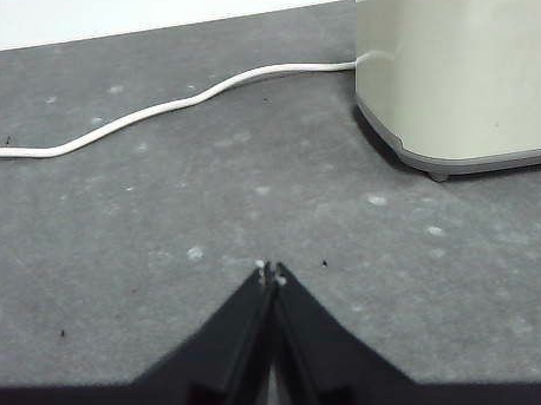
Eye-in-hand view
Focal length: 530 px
**Question:** Which lies at the greater depth: pixel (108, 41) or the toaster @ (499, 31)?
**Answer:** Pixel (108, 41), by depth.

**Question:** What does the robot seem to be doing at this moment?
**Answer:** No clear task can be made out; the gripper is just over a mostly bare grey surface near a pale appliance.

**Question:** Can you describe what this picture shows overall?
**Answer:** A mottled grey surface fills most of the view, with a pale, rounded appliance partly visible at the upper right. A white cord runs from it toward the left edge. The dark tips of a gripper reach in from the bottom, and a few small dark specks are scattered on the surface.

**Question:** Tell me the distance from the camera to pixel (338, 201).
**Answer:** Roughly 14.1 inches from the viewpoint.

